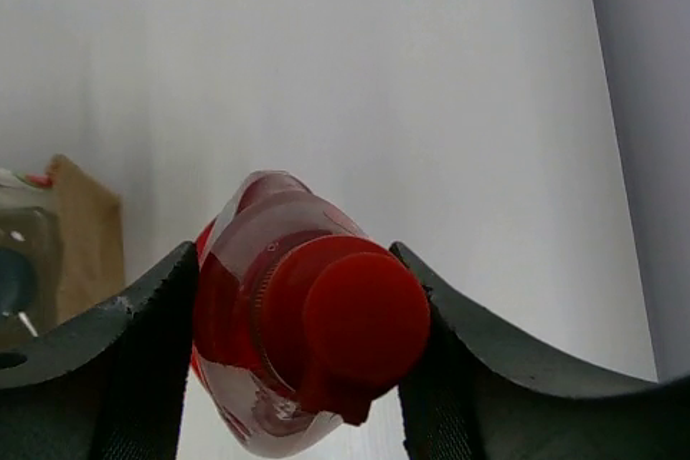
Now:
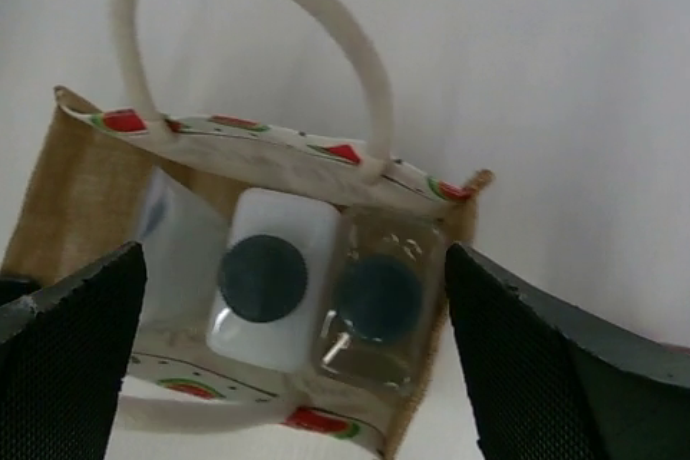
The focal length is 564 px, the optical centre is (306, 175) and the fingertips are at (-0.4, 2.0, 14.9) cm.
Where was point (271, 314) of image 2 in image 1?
out of view
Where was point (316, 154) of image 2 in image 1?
out of view
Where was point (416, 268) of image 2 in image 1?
[25, 250]
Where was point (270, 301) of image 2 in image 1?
out of view
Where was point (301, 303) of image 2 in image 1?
out of view
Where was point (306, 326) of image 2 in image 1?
out of view
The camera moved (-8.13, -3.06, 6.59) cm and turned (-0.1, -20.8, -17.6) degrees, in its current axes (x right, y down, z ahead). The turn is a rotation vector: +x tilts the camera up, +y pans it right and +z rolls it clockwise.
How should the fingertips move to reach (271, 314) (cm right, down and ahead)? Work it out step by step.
Same point in image 1: out of view, so can't triangulate
Depth: about 22.3 cm
Right of the camera = (x - centre x) * depth / focal length = (271 - 306) * 22.3 / 564 = -1.4 cm
Down from the camera = (y - centre y) * depth / focal length = (314 - 175) * 22.3 / 564 = 5.5 cm
Offset = (right, down, depth) - fingertips = (-1.4, 5.5, 22.3) - (-0.4, 2.0, 14.9) = (-1.0, 3.5, 7.4) cm
Between the fingers? no
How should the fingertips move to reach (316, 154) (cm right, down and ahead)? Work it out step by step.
Same point in image 1: out of view, so can't triangulate
Depth: about 26.9 cm
Right of the camera = (x - centre x) * depth / focal length = (316 - 306) * 26.9 / 564 = 0.5 cm
Down from the camera = (y - centre y) * depth / focal length = (154 - 175) * 26.9 / 564 = -1.0 cm
Offset = (right, down, depth) - fingertips = (0.5, -1.0, 26.9) - (-0.4, 2.0, 14.9) = (0.9, -3.0, 12.0) cm
Between the fingers? no
